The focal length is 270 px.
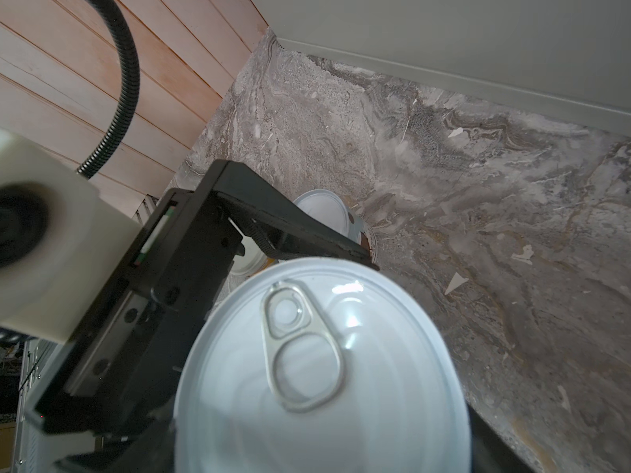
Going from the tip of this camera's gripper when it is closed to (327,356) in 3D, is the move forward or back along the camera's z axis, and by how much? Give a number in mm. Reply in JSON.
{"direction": "back", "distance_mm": 21}

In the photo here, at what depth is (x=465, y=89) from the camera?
24.6 centimetres

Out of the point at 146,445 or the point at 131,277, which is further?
the point at 131,277

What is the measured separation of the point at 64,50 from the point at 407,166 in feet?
1.926

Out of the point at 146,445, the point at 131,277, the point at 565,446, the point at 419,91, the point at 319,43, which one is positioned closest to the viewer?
the point at 146,445

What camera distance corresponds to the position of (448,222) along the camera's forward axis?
225mm

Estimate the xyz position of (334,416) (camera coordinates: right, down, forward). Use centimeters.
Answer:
(0.5, 4.4, 6.9)

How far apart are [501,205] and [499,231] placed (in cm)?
2.0

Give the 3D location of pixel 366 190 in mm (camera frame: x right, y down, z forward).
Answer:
(54, -46, 281)

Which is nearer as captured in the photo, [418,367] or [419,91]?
[418,367]

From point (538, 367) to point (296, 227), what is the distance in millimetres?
176

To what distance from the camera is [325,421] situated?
0.227ft

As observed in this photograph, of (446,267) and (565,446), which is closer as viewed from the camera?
(565,446)

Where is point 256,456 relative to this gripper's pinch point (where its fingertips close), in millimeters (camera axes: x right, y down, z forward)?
(-13, 5, -26)

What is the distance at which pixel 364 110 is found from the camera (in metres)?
0.318

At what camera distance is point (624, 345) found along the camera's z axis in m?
0.153

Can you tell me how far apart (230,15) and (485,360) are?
69.8 cm

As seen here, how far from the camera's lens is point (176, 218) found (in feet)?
0.405

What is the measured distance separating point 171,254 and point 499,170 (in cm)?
24.3

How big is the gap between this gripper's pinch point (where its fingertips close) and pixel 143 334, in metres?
0.077

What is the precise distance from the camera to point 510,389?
0.567ft

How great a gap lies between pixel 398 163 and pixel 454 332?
156mm

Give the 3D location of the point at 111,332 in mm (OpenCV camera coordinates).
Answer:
(-84, 37, 108)

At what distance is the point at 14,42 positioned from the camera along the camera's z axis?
39.9 centimetres

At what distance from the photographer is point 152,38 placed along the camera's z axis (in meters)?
0.493

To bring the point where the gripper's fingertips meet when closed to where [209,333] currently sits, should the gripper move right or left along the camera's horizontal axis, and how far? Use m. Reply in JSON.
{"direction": "left", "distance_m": 0.030}

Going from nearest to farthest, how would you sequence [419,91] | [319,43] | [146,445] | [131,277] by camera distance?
1. [146,445]
2. [131,277]
3. [419,91]
4. [319,43]
